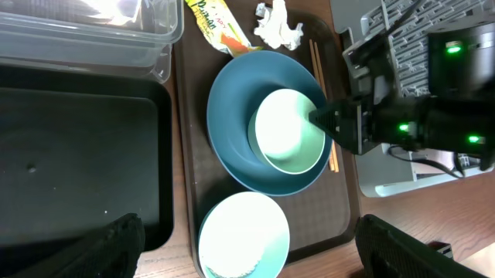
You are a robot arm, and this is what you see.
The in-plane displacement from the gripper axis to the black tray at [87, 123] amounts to 0.183 metres to the left and 0.035 metres down.
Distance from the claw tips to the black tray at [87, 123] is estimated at 0.264 metres.
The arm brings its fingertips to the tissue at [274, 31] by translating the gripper 0.038 metres to the right, 0.051 metres up and 0.357 metres forward.
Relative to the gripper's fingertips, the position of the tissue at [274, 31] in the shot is higher.
